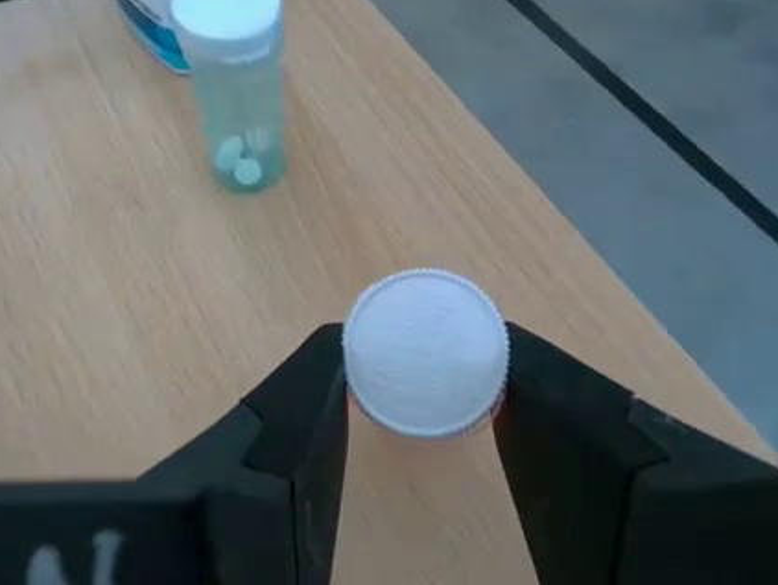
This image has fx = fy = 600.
Query: Suppose a robot drags the pale green bottle near 235,96 a little to the right. Relative to the image, is that away from the centre or toward the centre?
Result: Toward the centre.
Query: From the camera's view, which way should the white cap near 424,349 be slid if it is meant to get closer to the pale green bottle near 235,96 sideways: left or right?
Result: Left.
Query: Discarding the one that sits lower in the picture, which of the pale green bottle near 235,96 or the white cap near 424,349 is kept?
Result: The pale green bottle.
